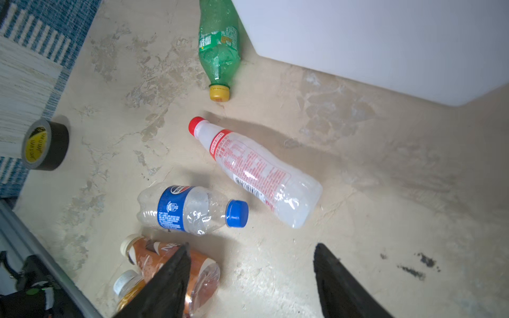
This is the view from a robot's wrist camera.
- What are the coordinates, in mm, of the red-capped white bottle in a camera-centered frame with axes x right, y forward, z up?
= (37, 179, -31)
